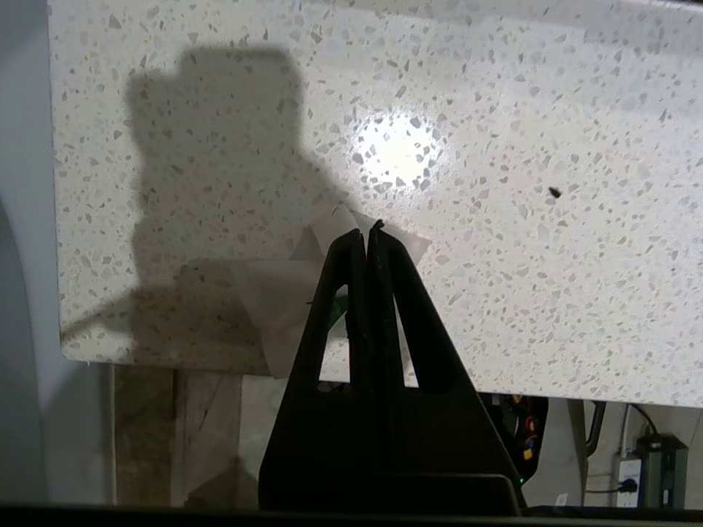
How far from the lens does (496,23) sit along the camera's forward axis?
0.662 ft

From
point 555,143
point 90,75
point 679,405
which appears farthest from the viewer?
point 679,405

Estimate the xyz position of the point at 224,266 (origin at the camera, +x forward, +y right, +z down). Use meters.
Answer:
(0.217, -0.059, 0.002)

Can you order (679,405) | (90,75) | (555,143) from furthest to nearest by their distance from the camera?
(679,405) > (555,143) > (90,75)

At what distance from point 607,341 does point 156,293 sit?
22.0 centimetres

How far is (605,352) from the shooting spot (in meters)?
0.24

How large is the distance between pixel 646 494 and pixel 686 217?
4.719 feet

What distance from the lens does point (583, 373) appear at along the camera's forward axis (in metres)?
0.24

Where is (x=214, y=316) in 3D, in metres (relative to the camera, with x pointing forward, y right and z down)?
(0.223, -0.066, 0.025)

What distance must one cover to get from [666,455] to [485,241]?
1.42 m

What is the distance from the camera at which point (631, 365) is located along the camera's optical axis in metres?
0.24

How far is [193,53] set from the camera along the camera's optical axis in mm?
195

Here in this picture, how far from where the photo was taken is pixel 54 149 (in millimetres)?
199

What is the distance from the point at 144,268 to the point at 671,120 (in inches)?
9.62

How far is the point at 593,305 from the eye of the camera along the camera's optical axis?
23.5cm

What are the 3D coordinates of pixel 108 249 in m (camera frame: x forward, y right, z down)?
(0.212, -0.111, -0.006)

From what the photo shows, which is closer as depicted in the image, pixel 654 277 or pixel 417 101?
pixel 417 101

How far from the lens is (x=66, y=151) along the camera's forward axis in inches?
7.87

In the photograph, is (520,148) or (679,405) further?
(679,405)

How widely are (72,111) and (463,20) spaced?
0.17 m

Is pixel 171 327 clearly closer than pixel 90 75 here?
No

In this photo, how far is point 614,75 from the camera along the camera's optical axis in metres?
0.21

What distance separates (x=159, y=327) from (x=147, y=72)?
11.4 cm
